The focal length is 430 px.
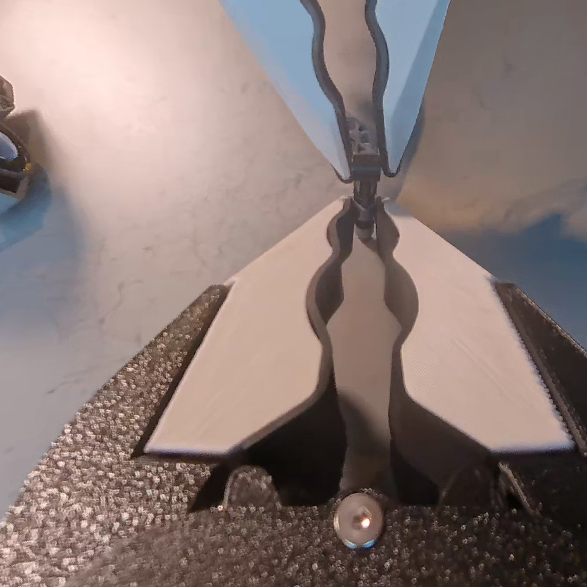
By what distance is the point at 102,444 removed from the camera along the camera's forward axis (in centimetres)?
7.3

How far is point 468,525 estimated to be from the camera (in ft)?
0.170

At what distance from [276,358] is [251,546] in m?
0.032

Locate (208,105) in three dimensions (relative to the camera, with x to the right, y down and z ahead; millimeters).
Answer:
(-36, -86, 195)

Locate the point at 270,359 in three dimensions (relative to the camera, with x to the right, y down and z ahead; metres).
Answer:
(-0.003, 0.011, 0.082)

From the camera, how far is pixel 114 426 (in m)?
0.076

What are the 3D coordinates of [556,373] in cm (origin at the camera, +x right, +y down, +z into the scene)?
(4.7, 1.4, 7.0)

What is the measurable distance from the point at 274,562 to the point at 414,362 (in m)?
0.038

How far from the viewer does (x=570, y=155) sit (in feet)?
0.488

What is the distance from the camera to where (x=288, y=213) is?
0.174 metres

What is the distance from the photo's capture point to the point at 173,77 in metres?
0.203

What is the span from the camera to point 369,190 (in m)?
0.140

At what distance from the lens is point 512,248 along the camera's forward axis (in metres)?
0.148

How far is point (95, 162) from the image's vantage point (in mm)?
201

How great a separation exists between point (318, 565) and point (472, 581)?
0.017 meters
